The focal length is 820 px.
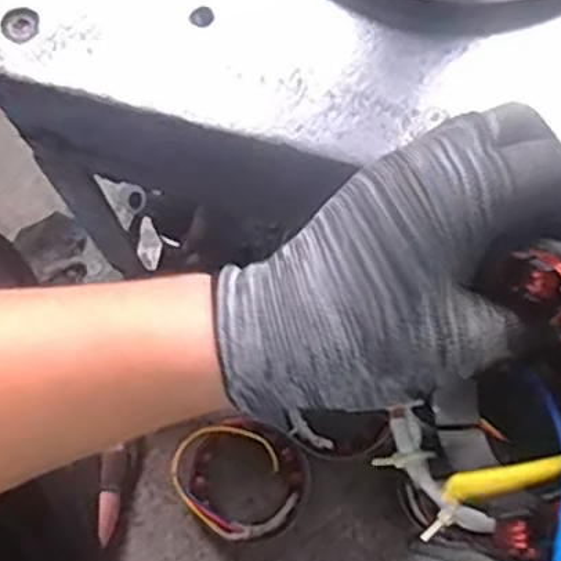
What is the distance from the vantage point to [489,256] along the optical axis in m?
0.296

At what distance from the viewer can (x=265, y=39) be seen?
0.465 metres

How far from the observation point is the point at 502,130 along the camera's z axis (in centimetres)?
30.1

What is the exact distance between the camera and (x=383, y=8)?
0.464 metres

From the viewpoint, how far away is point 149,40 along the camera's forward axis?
464mm

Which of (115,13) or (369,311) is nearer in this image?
(369,311)

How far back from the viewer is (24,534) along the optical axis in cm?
45.4

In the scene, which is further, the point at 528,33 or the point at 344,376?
the point at 528,33

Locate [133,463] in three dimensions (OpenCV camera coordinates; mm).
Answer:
(-148, 184, 822)

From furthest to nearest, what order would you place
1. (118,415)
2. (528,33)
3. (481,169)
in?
(528,33)
(118,415)
(481,169)

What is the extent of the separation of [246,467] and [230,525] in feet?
0.199

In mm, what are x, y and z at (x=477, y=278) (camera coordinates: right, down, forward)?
(72, -1, 298)

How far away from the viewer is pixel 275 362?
0.963 ft

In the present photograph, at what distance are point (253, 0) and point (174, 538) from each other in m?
0.550

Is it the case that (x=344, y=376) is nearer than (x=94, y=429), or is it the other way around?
(x=344, y=376)

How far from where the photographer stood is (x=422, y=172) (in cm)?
28.5

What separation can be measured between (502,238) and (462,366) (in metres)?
0.048

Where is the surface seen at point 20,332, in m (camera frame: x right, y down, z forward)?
(-0.099, 0.020, 0.313)

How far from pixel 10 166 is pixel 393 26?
22.97 inches

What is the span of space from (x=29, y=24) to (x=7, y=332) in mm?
232

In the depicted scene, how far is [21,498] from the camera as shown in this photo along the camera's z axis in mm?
451

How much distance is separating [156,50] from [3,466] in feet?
0.810

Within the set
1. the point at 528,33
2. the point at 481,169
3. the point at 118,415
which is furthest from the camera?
the point at 528,33
